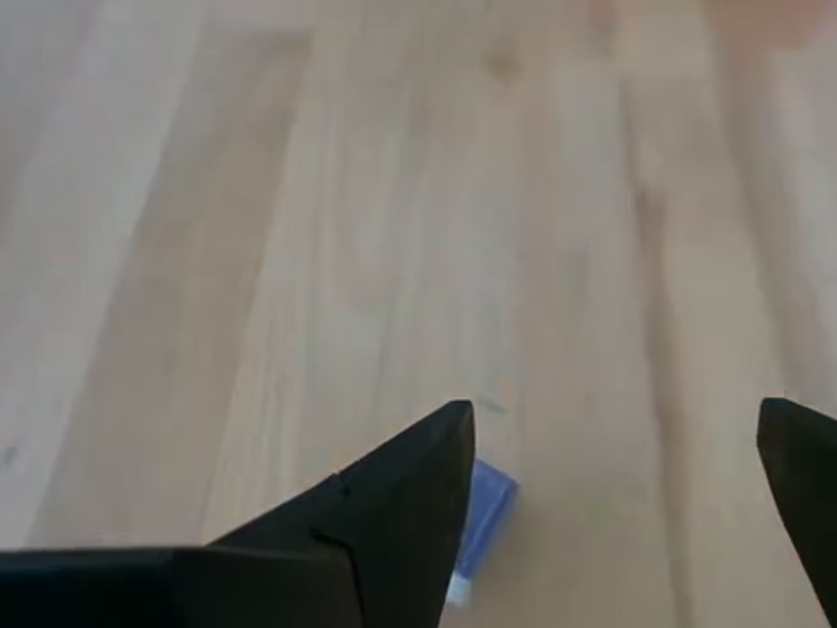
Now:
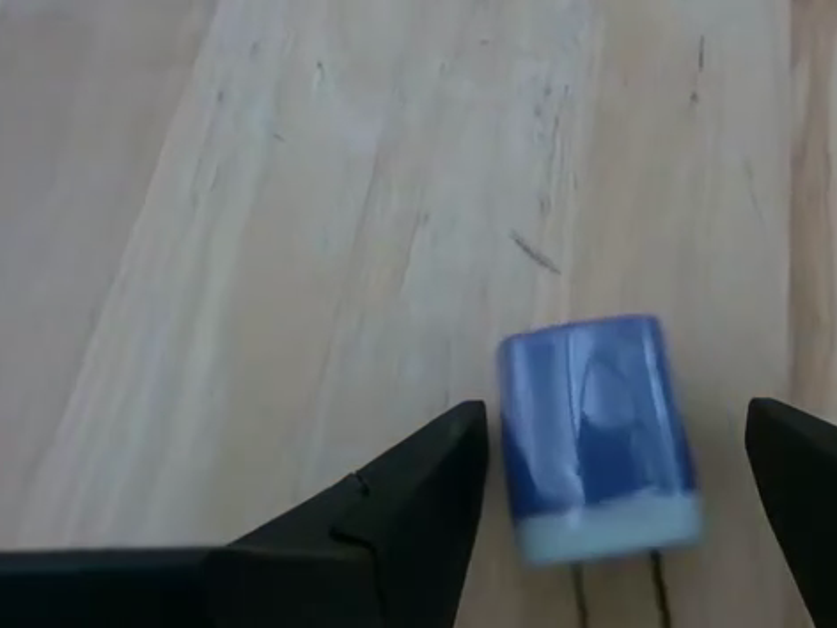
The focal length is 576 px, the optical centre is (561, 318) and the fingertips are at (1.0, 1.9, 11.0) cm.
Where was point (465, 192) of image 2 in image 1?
[442, 371]
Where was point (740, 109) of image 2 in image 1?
[612, 290]
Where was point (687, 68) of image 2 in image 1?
[576, 265]
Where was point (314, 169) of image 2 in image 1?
[341, 369]
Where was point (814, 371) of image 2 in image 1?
[676, 468]
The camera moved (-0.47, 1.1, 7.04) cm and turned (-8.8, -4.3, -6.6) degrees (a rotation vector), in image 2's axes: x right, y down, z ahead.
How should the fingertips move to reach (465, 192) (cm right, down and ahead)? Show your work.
In image 1: (442, 371)
Lens distortion: small
Without the rotation = (442, 371) rotated by (8.8, 4.3, 6.6) degrees = (486, 271)
Parallax in y = 271 - 192 = 79 px
Pixels from centre = 271 - 318 = -47 px
Depth = (focal length × move down - pixels from centre × move ahead) / parallax = (576 × 1.1 - (-47) × 7.04) / 79 = (633.6 - (-330.88)) / 79 = 964.48 / 79 = 12.2 cm
Right of the camera = (x - centre x) × depth / focal length = (465 - 561) × 12.2 / 576 = -2.0 cm
Down from the camera = (y - centre y) × depth / focal length = (192 - 318) × 12.2 / 576 = -2.7 cm
From the fingertips = (right, down, depth) - fingertips = (-2.0, -2.7, 12.2) - (1.0, 1.9, 11.0) = (-3.0, -4.6, 1.2) cm
Between the fingers? no
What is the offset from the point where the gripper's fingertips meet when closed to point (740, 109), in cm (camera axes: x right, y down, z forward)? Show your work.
In image 1: (612, 290)
Lens distortion: small
Without the rotation = (612, 290) rotated by (8.8, 4.3, 6.6) degrees = (665, 208)
Parallax in y = 208 - 109 = 99 px
Pixels from centre = 208 - 318 = -110 px
Depth = (focal length × move down - pixels from centre × move ahead) / parallax = (576 × 1.1 - (-110) × 7.04) / 99 = (633.6 - (-774.4)) / 99 = 1408 / 99 = 14.2 cm
Right of the camera = (x - centre x) × depth / focal length = (740 - 561) × 14.2 / 576 = 4.4 cm
Down from the camera = (y - centre y) × depth / focal length = (109 - 318) × 14.2 / 576 = -5.2 cm
From the fingertips = (right, down, depth) - fingertips = (4.4, -5.2, 14.2) - (1.0, 1.9, 11.0) = (3.4, -7.1, 3.2) cm
Between the fingers? no
